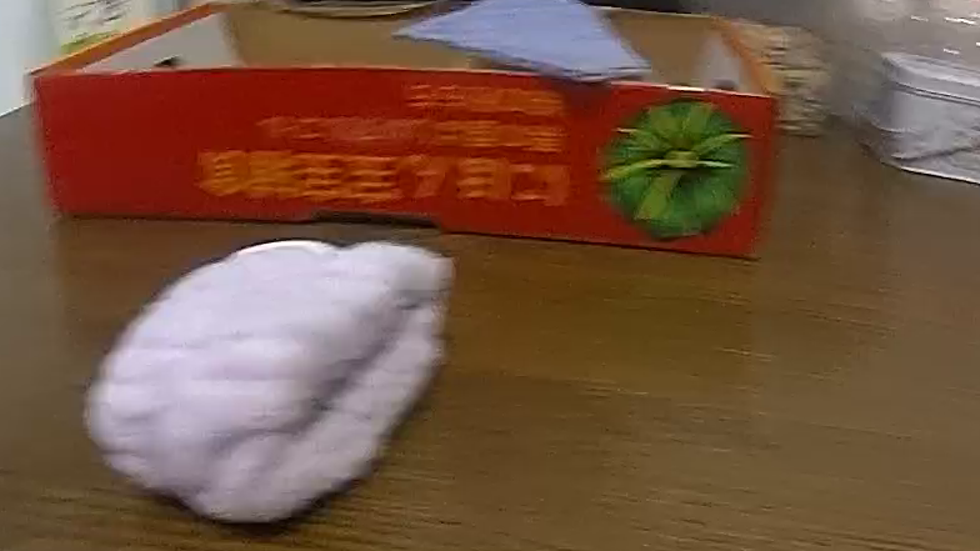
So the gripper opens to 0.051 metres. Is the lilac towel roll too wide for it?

Yes.

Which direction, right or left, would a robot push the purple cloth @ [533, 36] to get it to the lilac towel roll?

Left.

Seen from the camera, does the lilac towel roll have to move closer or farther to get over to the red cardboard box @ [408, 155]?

Farther.

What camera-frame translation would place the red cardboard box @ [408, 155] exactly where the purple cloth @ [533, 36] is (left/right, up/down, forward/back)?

0.051 metres to the right, then 0.048 metres up, then 0.011 metres back.

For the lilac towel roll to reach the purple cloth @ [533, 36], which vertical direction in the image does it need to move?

Up.

